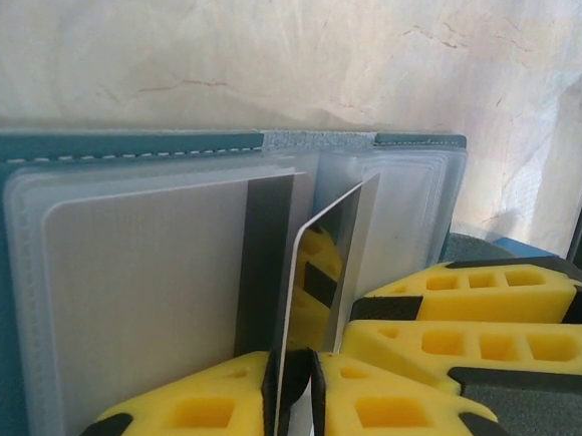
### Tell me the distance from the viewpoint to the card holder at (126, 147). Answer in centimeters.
6.6cm

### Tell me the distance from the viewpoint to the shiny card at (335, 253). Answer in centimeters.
10.4cm

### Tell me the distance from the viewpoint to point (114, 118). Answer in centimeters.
6.4cm

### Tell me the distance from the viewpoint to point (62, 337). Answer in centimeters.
6.4cm

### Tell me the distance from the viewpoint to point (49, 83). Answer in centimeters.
5.6cm

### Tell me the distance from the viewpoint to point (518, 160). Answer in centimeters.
21.4cm

